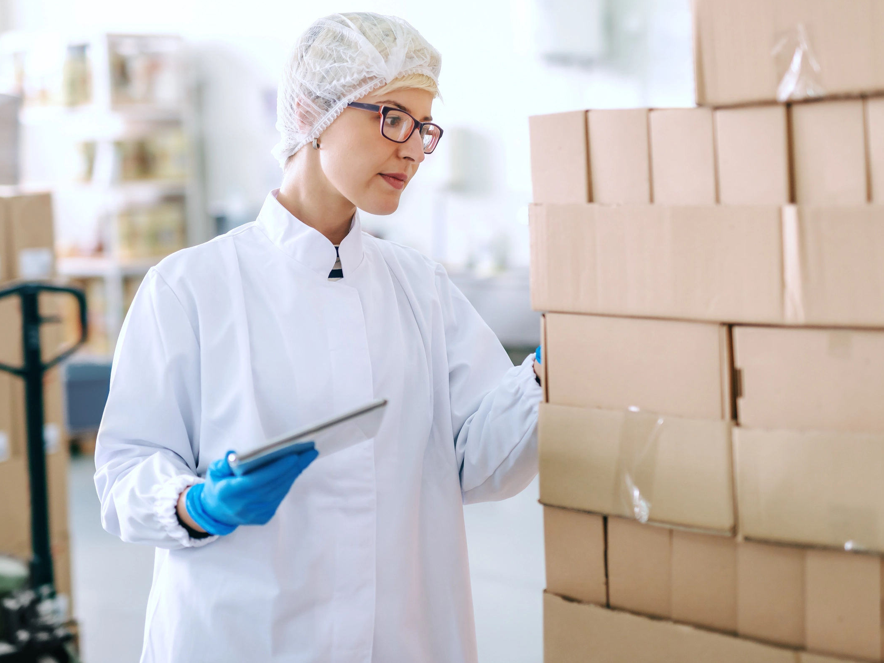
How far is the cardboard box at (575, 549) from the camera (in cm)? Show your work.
Opposite edges: (574, 510), (576, 600)
True size ≈ 12.2 cm
Size in pixels = √((576 - 574)² + (600 - 510)²) = 90 px
Focal length ≈ 920 px
Distance = focal length × true size / size in pixels = 920 × 12.2 / 90 = 124.7 cm
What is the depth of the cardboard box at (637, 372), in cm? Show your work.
Opposite edges: (545, 361), (729, 372)
True size ≈ 23.4 cm
Size in pixels = √((729 - 545)² + (372 - 361)²) = 184 px
Distance = focal length × true size / size in pixels = 920 × 23.4 / 184 = 117.0 cm
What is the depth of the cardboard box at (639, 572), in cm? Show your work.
Opposite edges: (638, 522), (638, 612)
True size ≈ 11.7 cm
Size in pixels = 612 - 522 = 90 px
Distance = focal length × true size / size in pixels = 920 × 11.7 / 90 = 119.6 cm
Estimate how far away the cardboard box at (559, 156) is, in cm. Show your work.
Opposite edges: (557, 113), (560, 203)
True size ≈ 12.0 cm
Size in pixels = √((560 - 557)² + (203 - 113)²) = 90 px
Distance = focal length × true size / size in pixels = 920 × 12.0 / 90 = 122.7 cm
